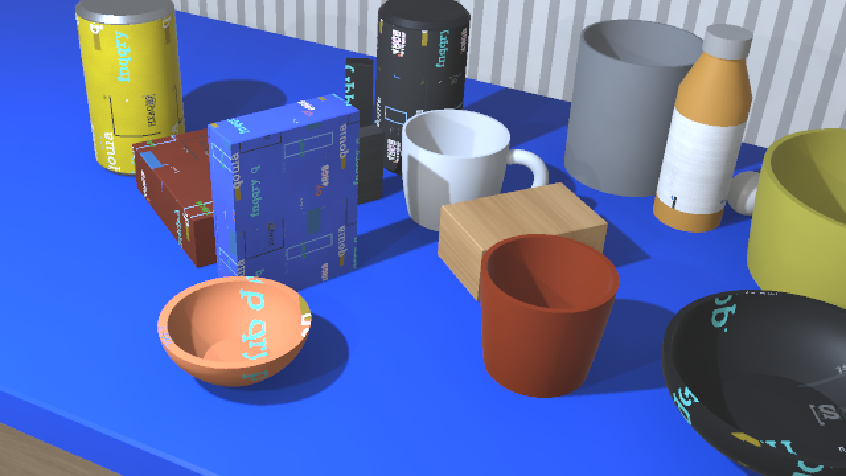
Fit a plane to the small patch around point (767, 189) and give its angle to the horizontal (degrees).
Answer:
89
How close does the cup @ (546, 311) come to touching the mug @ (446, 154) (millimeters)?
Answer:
97
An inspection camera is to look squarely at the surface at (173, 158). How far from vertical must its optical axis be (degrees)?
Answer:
0
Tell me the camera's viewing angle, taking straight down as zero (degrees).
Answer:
57
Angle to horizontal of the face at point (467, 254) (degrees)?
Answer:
90
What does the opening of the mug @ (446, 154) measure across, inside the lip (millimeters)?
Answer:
69
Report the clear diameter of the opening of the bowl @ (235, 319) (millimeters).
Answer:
72
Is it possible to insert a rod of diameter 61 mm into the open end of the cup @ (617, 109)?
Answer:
yes
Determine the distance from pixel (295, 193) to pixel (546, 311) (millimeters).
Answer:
167
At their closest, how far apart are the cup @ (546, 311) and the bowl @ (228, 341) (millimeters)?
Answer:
93
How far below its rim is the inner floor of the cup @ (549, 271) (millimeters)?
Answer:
56
